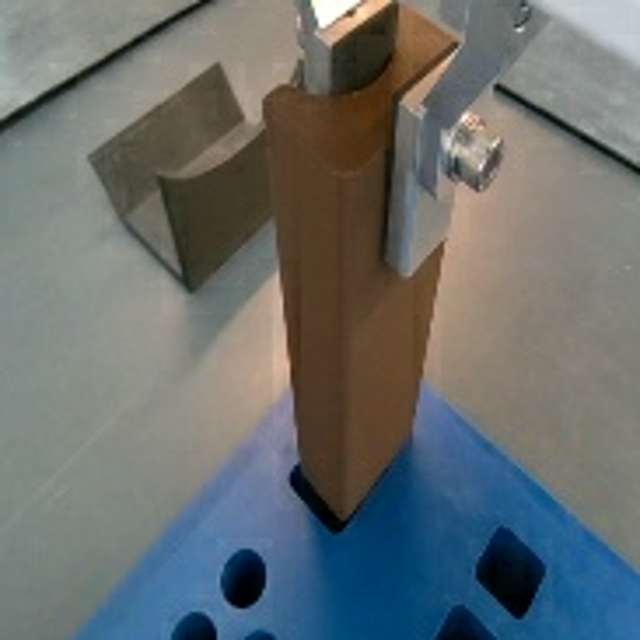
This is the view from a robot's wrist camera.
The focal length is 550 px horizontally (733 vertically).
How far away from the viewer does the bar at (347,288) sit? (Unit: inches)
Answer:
5.7 in
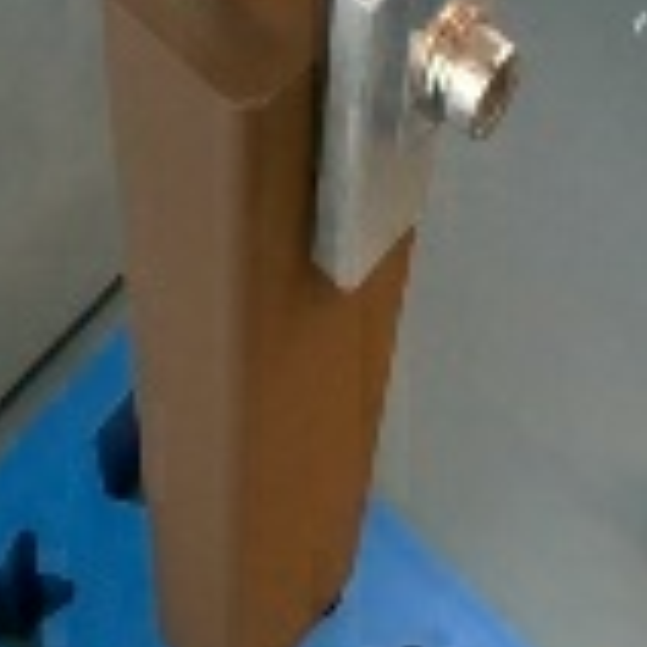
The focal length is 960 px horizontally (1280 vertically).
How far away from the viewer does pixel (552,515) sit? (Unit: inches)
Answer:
16.7 in
